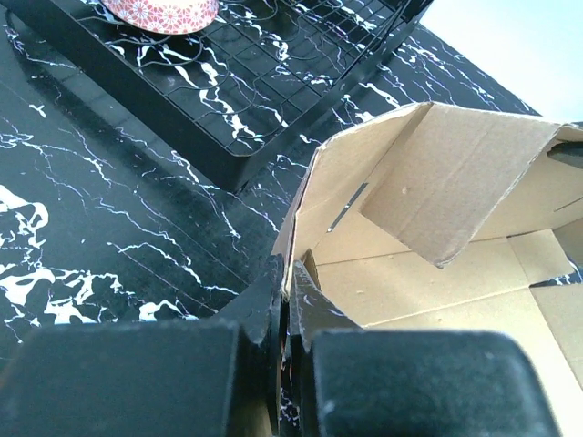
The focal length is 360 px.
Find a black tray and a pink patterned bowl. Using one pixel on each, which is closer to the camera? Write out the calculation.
Black tray: pixel (230, 91), depth ≈ 36.6 cm
Pink patterned bowl: pixel (168, 17), depth ≈ 32.8 cm
Depths: 32.8 < 36.6
Answer: pink patterned bowl
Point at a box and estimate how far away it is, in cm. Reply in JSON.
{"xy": [428, 209], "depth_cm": 16.4}
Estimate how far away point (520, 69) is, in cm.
57.3
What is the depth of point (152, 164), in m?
0.30
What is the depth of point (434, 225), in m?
0.16
